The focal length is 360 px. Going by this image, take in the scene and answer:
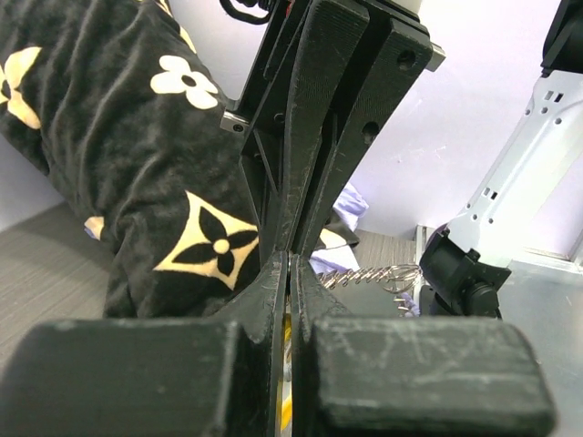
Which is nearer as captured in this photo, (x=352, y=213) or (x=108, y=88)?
(x=108, y=88)

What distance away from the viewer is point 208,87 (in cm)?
54.5

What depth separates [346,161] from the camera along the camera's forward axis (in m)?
0.162

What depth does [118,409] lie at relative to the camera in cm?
2.9

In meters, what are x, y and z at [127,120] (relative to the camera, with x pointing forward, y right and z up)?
(0.478, -0.220, 0.134)

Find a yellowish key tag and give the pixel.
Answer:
(288,364)

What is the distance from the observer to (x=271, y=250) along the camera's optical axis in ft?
0.531

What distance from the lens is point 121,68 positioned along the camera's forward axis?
1.593 feet

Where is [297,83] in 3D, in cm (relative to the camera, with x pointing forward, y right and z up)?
(14.4, 0.2, 5.5)

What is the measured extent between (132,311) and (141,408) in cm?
48.0

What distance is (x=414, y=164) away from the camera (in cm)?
70.5

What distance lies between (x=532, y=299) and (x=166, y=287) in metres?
0.555

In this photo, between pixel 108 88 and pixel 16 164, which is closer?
pixel 108 88

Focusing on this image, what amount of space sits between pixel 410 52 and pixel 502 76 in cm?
57.2

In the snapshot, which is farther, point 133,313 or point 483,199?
point 133,313

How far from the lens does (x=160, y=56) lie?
0.515m

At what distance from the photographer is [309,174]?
15.9cm

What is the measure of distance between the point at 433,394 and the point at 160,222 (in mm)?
452
